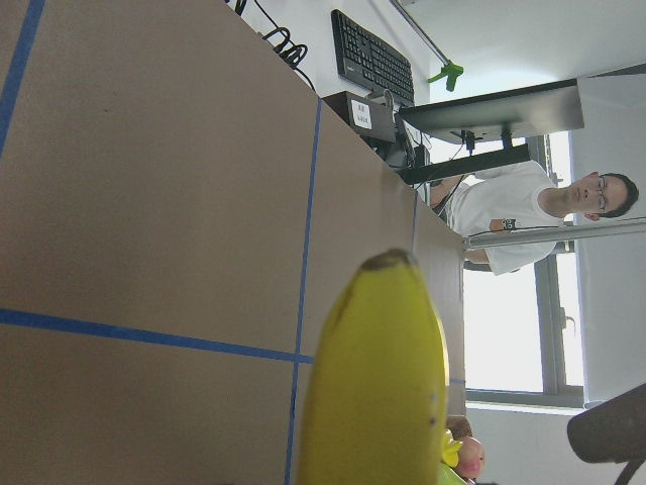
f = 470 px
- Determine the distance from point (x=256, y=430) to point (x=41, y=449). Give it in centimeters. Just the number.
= 24.5
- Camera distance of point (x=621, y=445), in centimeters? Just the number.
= 21.2
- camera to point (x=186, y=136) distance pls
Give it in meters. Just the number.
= 0.486
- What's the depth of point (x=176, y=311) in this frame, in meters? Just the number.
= 0.455
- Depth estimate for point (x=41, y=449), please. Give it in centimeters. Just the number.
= 33.9
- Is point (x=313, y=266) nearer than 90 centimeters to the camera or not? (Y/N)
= Y
